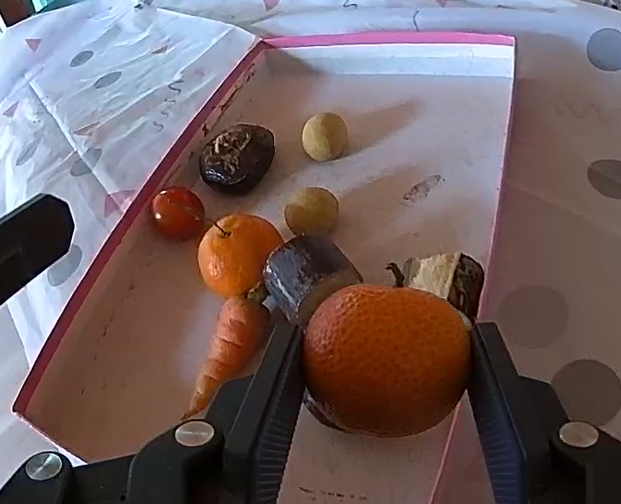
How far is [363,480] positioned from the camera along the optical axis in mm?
181

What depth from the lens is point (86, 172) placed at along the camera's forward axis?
1.193 feet

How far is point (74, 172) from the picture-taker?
369 millimetres

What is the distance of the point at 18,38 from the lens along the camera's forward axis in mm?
593

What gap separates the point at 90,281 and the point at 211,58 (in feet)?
0.831

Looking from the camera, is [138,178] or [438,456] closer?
[438,456]

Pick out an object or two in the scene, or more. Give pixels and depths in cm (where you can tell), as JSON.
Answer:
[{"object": "carrot", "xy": [233, 346], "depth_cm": 21.5}, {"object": "smaller orange", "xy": [238, 255], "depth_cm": 22.5}, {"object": "big orange", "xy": [388, 358], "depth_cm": 10.4}, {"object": "pink tray", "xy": [497, 131]}]

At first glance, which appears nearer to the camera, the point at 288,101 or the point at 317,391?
the point at 317,391

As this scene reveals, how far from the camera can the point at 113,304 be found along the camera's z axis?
26.4 cm

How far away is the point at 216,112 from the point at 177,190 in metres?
0.075

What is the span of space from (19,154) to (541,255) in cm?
44.2

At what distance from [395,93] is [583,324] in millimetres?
192

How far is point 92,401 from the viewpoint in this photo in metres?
0.234

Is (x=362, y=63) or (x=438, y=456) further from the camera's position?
(x=362, y=63)

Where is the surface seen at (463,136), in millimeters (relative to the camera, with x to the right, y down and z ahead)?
(86, -65, 276)

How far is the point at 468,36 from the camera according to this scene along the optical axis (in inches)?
11.62

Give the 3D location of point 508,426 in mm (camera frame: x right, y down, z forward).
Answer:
(32, 30, 80)

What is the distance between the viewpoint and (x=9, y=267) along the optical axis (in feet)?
0.383
